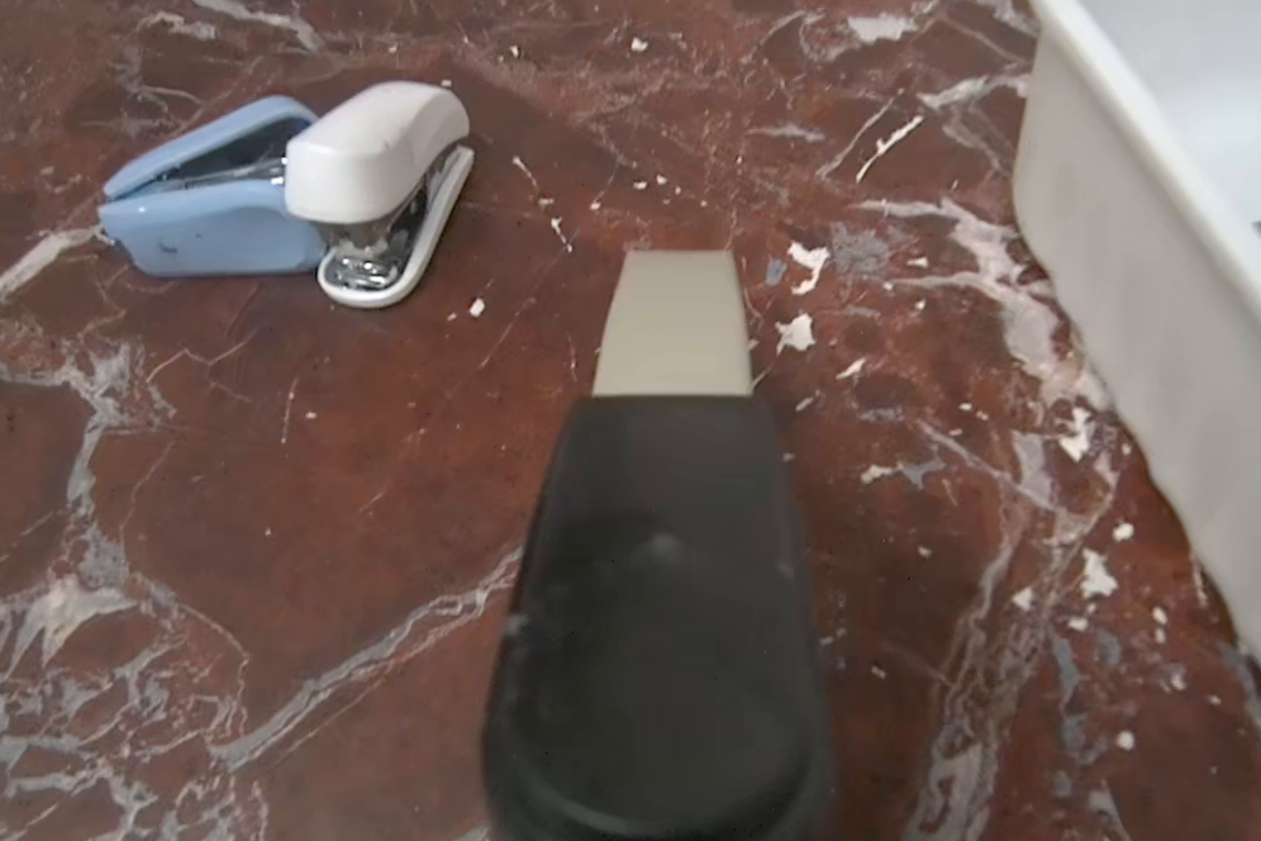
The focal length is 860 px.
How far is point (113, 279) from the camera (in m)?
0.247
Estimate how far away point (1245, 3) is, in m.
0.214
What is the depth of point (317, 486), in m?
0.200
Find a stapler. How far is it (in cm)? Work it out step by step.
Position in the image: (272, 194)
Edges: (141, 156), (453, 205)
Apparent size = sqrt((453 - 141)^2 + (205 - 156)^2) = 316 px
Physical size ≈ 8.7 cm
Distance from the camera = focal length * physical size / apparent size = 860 * 8.7 / 316 = 23.7 cm
